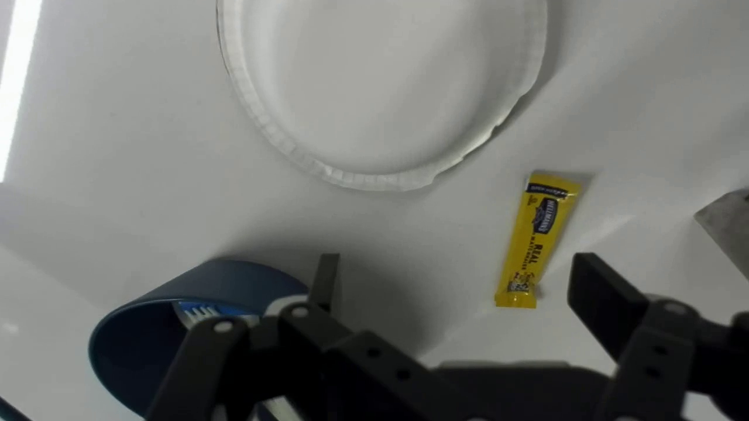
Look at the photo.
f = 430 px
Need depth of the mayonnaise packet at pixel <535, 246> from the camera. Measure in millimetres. Roughly 275 millimetres.
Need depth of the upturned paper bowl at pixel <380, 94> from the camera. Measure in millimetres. Roughly 183 millimetres.
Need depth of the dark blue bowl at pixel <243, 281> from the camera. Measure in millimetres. Roughly 273 millimetres.
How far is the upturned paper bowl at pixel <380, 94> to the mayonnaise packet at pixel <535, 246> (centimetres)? It comes to 15.3 centimetres.
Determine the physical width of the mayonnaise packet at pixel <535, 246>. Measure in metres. Something like 0.029 metres.
